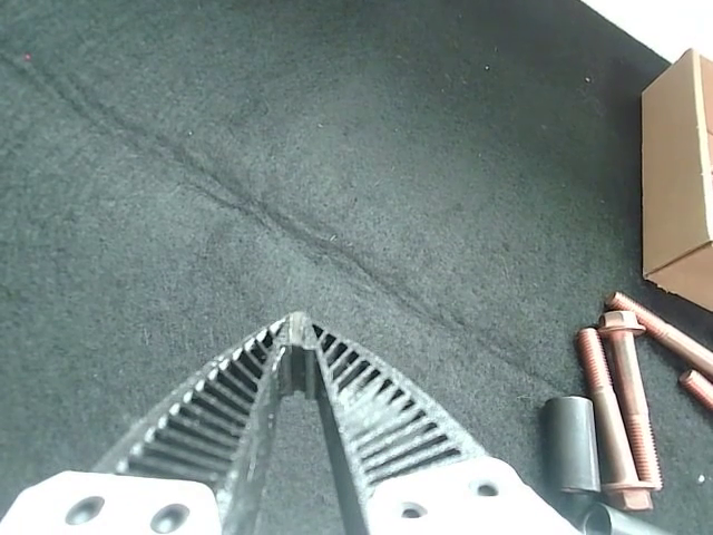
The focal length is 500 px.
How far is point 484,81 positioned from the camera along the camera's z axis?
280 mm

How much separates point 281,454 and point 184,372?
41 millimetres

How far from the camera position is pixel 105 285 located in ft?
0.543

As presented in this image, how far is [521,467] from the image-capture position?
0.191 m

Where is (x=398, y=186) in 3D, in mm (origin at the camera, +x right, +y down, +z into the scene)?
(19, -36, 228)

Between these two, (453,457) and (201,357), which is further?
(201,357)

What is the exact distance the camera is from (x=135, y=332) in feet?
0.534

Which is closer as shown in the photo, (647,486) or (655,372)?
(647,486)

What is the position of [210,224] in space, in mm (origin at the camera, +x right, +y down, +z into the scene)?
(-55, -16, 188)

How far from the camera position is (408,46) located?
27.0cm

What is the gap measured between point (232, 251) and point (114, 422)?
6.9cm

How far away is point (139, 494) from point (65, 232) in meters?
0.123

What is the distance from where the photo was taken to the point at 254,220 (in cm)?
19.5

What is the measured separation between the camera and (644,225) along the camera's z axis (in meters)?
0.277

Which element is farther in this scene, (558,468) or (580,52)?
(580,52)

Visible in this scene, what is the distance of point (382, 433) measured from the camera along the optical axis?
3.59 inches

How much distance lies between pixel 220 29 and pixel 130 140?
0.075 meters

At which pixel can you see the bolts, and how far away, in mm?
(624,401), 211 mm
